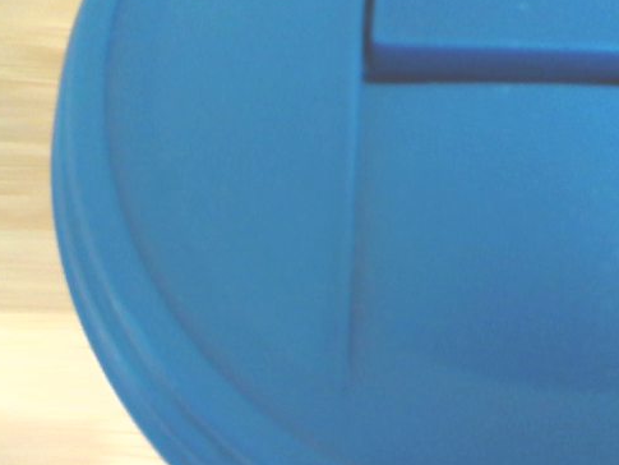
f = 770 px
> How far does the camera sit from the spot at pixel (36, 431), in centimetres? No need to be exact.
Roughly 43 centimetres
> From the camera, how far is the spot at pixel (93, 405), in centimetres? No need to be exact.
Roughly 44 centimetres
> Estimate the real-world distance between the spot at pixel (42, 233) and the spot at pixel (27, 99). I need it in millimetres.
Roughly 93 millimetres
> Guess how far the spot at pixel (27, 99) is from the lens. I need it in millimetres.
Roughly 497 millimetres
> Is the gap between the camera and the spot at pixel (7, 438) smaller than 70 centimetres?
Yes
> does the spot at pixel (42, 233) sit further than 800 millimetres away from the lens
No
